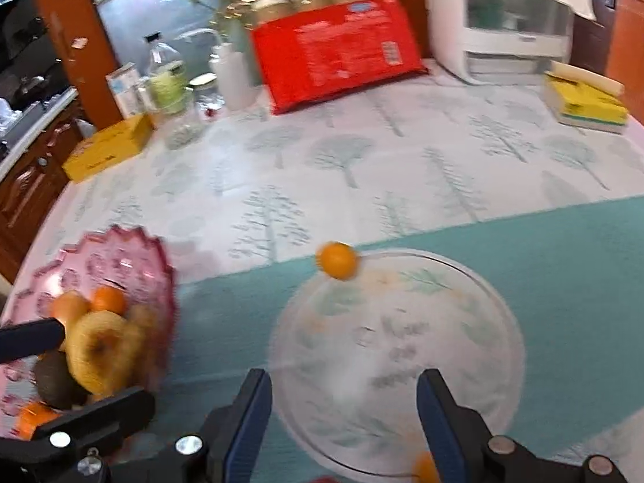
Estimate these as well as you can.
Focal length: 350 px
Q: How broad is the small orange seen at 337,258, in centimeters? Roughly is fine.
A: 4 cm.
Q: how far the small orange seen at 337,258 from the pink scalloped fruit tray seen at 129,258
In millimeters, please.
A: 208 mm.
